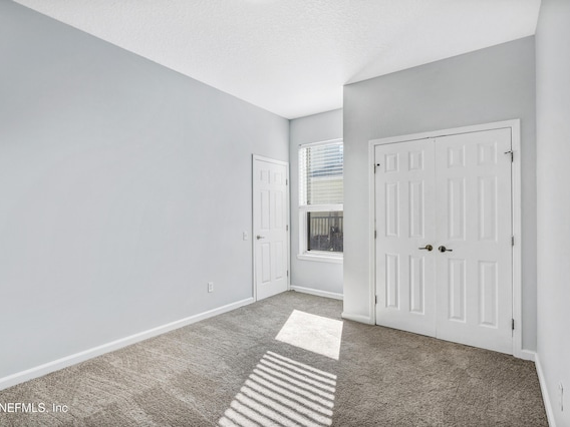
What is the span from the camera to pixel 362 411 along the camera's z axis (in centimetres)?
205

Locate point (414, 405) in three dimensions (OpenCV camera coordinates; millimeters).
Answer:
(871, 1289, 2128)

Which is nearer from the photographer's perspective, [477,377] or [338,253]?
[477,377]

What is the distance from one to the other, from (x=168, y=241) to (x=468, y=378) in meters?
3.05

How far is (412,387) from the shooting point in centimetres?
235

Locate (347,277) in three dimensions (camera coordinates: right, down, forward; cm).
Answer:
(77, 78, 389)

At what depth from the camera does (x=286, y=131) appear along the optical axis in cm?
526

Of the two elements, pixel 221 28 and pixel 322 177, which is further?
pixel 322 177

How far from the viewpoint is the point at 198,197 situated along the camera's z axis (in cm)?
380

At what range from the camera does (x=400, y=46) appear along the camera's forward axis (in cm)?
302

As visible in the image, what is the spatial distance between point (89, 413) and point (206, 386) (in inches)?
29.6

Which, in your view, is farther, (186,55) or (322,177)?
(322,177)

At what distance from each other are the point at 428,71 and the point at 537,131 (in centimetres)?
119

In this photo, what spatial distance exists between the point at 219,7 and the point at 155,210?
2.01 m

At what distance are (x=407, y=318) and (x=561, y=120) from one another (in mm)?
2362

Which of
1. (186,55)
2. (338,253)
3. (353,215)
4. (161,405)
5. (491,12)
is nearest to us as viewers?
(161,405)

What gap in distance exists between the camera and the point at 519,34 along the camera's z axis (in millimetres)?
2804

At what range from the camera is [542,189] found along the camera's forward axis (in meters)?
2.46

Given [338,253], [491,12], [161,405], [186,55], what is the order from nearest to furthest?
1. [161,405]
2. [491,12]
3. [186,55]
4. [338,253]

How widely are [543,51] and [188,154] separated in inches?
132

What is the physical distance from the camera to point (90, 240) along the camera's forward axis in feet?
9.17

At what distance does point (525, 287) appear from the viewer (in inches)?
111

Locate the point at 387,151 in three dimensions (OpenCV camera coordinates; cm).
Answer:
(116, -70, 357)
